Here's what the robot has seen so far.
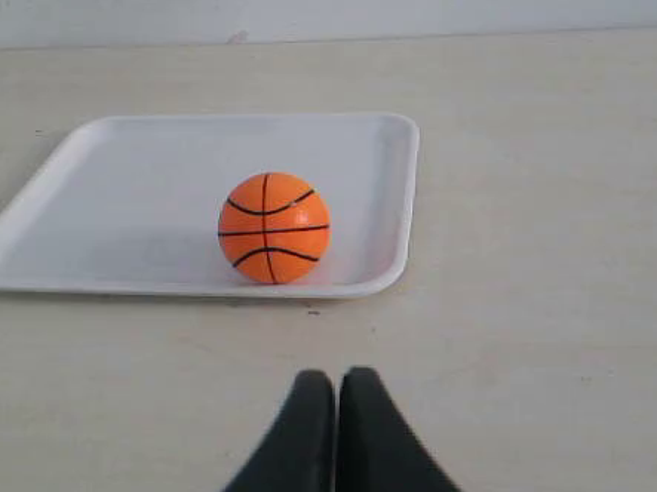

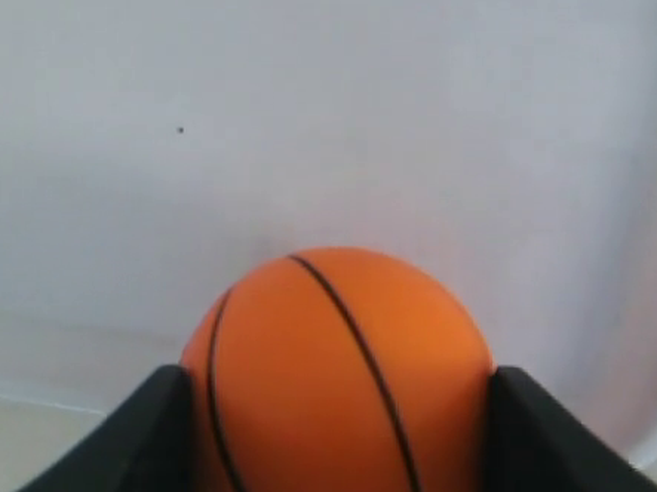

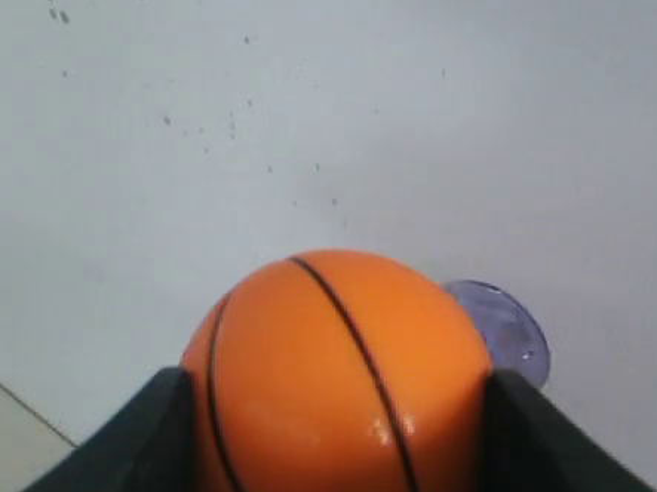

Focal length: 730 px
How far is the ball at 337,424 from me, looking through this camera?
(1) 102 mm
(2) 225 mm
(1) 102 mm

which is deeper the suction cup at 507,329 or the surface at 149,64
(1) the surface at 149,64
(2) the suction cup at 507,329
(1) the surface at 149,64

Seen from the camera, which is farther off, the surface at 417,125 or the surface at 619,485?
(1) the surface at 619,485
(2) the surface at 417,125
(2) the surface at 417,125

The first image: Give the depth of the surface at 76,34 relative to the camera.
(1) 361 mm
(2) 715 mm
(2) 715 mm

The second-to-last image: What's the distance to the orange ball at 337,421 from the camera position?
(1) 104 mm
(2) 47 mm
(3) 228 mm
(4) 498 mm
(1) 104 mm

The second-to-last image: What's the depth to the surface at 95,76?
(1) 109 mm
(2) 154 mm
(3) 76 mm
(2) 154 mm

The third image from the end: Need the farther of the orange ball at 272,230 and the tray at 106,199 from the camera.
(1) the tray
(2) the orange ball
(1) the tray

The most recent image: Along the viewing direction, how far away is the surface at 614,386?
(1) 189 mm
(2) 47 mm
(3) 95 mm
(1) 189 mm

